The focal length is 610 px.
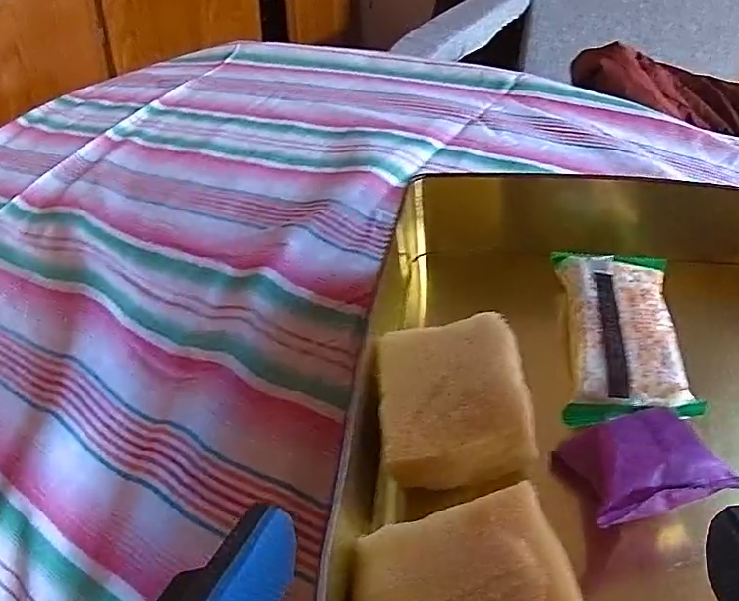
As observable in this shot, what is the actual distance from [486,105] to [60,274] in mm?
354

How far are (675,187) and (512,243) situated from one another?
0.095 metres

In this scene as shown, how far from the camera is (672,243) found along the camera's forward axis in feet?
1.006

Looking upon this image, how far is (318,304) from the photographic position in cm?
31.7

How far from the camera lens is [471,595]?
15.7 cm

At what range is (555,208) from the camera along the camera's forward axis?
308mm

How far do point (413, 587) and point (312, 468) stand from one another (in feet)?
0.281

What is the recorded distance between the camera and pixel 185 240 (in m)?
0.377

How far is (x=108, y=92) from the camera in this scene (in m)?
0.622

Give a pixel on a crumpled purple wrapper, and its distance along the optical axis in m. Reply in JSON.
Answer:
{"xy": [646, 471], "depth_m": 0.179}

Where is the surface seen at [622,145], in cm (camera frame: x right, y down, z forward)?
(18.5, -12.0, 41.4)

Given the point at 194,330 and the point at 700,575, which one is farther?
the point at 194,330

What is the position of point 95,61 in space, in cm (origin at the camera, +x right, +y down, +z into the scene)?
(-41.3, -34.4, 77.0)

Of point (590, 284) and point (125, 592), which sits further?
point (590, 284)

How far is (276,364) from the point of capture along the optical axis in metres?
0.286

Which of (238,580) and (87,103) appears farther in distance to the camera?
(87,103)

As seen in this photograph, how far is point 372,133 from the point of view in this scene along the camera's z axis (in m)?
0.453

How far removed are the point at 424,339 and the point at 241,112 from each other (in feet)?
1.215
